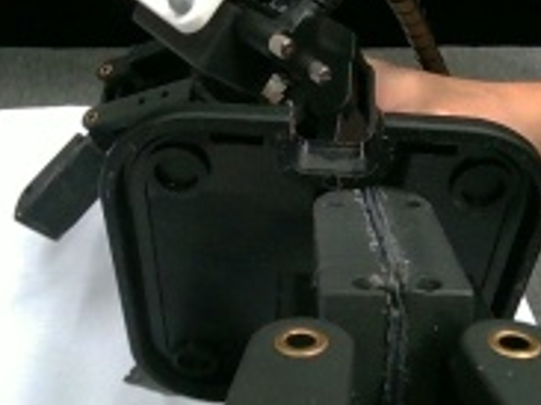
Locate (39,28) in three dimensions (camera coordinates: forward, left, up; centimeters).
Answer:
(126.2, 44.2, 33.7)

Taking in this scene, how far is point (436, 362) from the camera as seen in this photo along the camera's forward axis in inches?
3.14

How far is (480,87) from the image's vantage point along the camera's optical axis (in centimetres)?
26.1

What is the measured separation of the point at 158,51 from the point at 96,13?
1078 mm

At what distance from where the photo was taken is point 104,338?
10.22 inches

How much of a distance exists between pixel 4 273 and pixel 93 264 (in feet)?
0.121

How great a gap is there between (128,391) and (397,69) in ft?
0.532

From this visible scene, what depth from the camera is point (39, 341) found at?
0.850 ft

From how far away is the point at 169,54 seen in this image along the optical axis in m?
0.243

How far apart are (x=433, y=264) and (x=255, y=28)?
109 millimetres

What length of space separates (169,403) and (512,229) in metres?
0.168

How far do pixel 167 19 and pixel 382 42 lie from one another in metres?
1.226

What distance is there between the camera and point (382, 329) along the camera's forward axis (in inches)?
3.12

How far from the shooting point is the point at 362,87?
21.4 cm

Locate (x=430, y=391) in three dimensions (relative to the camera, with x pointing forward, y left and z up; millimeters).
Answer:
(81, -20, -24)

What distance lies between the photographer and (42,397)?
9.54 inches

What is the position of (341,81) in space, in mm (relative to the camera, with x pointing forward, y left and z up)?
(196, -22, 37)

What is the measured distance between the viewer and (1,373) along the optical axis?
0.249 metres
